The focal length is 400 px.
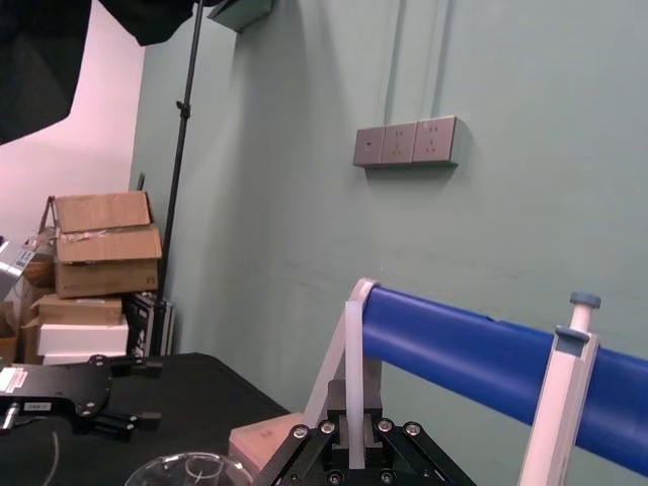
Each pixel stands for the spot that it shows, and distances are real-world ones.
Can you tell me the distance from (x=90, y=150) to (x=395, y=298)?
2.547 m

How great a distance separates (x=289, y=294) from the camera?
1174 mm

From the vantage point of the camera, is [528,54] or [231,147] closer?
[528,54]

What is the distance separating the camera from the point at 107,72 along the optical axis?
7.750ft

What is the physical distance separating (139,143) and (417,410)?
7.674 ft

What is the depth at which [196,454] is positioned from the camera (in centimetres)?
33.0

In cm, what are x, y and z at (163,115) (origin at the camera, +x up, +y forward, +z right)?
(72.7, 215.7, -89.5)

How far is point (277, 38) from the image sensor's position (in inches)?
51.58

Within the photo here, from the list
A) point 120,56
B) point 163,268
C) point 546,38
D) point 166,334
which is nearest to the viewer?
point 546,38

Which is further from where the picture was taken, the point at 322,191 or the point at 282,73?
the point at 282,73

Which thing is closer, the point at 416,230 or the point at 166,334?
the point at 416,230

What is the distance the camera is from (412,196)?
0.863m

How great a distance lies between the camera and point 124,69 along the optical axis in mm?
2415

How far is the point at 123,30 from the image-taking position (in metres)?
2.388

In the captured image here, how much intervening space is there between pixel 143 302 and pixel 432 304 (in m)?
1.632

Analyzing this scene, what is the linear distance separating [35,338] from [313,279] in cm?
123.6

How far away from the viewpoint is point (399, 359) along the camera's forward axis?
371mm

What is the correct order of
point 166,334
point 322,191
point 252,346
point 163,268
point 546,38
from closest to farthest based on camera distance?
point 546,38 < point 322,191 < point 163,268 < point 252,346 < point 166,334

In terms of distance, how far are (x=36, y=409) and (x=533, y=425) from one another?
43.2cm

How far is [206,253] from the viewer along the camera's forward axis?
160.8 centimetres

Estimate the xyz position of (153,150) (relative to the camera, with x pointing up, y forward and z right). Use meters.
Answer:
(0.559, 2.233, -0.984)

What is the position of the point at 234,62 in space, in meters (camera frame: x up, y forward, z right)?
(0.724, 1.532, -0.362)

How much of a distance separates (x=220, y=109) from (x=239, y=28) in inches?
12.13
